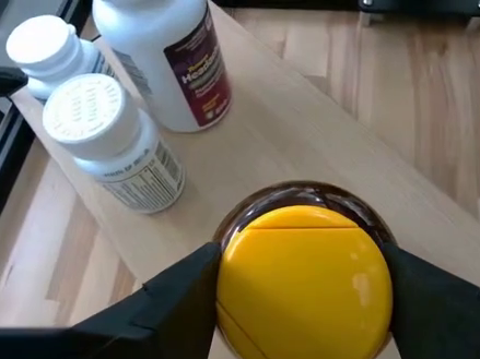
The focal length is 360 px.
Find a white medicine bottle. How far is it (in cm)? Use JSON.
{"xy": [97, 123], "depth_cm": 17.5}
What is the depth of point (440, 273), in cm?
8.4
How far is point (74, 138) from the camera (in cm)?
17.3
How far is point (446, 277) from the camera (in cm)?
8.1
